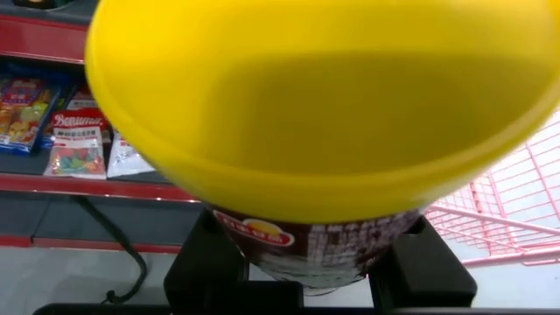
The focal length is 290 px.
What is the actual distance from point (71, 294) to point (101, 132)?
0.631 m

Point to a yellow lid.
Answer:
[324, 96]

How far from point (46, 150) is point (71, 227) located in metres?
0.419

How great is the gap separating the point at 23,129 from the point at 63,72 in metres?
0.180

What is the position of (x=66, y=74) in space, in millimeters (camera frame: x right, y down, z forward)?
(-537, -217, 741)

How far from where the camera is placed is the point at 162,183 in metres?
0.663

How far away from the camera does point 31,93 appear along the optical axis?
2.288 feet

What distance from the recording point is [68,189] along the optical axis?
25.69 inches

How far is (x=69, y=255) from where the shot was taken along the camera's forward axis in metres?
0.981

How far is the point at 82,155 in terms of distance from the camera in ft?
2.142

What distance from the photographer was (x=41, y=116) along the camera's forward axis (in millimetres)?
676

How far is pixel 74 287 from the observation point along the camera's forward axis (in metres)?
0.952

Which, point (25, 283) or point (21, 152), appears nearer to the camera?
point (21, 152)

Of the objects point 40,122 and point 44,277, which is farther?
point 44,277

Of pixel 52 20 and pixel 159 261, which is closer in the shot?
pixel 52 20

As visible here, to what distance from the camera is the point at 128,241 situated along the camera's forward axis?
967mm

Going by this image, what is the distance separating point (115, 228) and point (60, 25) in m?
0.831

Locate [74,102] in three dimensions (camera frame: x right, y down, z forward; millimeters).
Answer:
(-504, -142, 722)
